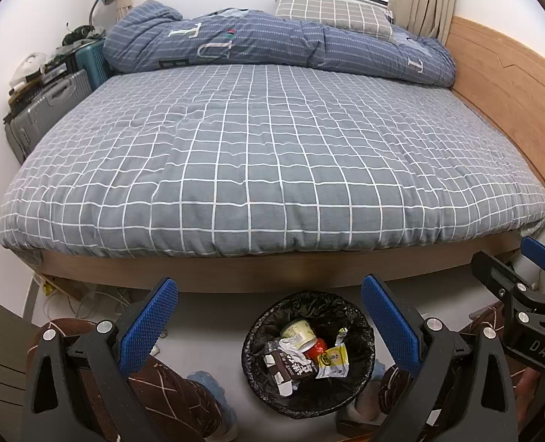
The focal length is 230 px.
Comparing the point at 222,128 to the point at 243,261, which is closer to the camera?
the point at 243,261

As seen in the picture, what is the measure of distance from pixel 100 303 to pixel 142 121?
0.689m

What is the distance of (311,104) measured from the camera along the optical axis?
524 mm

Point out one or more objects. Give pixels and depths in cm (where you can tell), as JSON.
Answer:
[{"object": "white grid", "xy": [270, 166], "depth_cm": 34.6}, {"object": "pale yoghurt cup", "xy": [297, 333], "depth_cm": 53.4}, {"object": "black plastic bag", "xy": [255, 338], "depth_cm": 43.7}, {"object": "rolled dark blue duvet", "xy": [289, 48], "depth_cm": 75.0}, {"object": "light wooden headboard", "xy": [509, 106]}, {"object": "grey hard-shell suitcase", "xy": [43, 111]}]

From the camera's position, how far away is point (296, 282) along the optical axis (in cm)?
46.7

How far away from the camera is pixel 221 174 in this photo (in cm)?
32.4

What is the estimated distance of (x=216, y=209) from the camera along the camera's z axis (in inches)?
11.86

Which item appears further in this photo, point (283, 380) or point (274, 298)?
point (274, 298)

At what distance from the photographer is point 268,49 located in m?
0.756

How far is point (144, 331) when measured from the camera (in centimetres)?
7.3

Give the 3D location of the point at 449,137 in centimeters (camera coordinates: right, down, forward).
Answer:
(53.5, -24.9, 50.5)

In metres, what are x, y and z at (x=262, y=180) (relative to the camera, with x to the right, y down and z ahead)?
(-0.015, -0.058, 0.325)

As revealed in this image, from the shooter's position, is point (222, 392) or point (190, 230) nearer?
point (190, 230)

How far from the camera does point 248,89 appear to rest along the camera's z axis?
0.588m

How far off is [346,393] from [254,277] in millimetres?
323

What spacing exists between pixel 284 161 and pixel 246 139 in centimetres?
9.9

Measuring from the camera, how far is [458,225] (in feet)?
1.097

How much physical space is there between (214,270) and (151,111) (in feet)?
1.409
